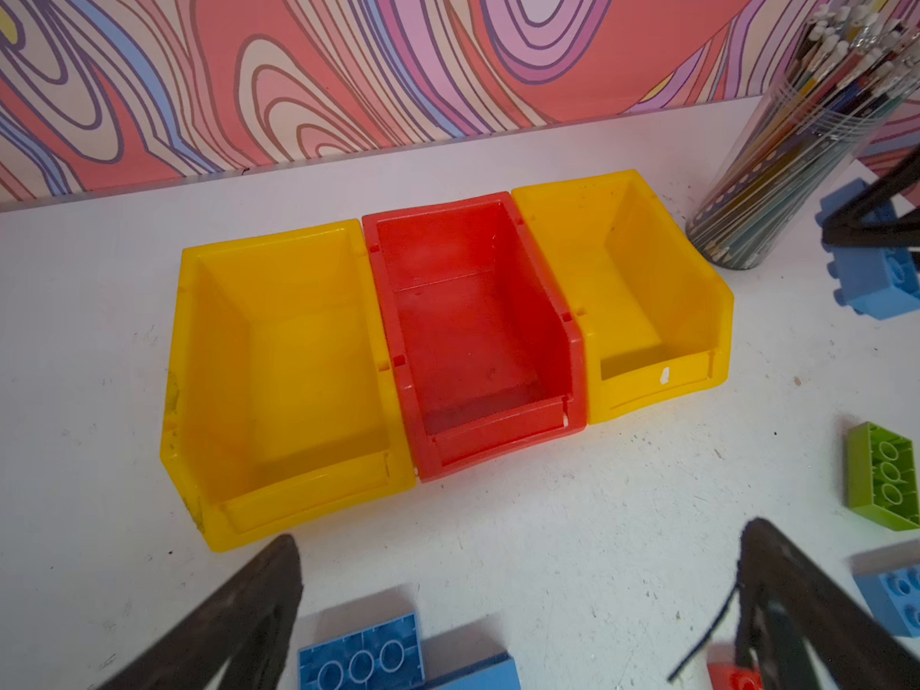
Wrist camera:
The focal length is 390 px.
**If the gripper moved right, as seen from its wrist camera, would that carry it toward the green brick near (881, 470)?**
yes

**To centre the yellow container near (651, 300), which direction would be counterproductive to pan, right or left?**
left

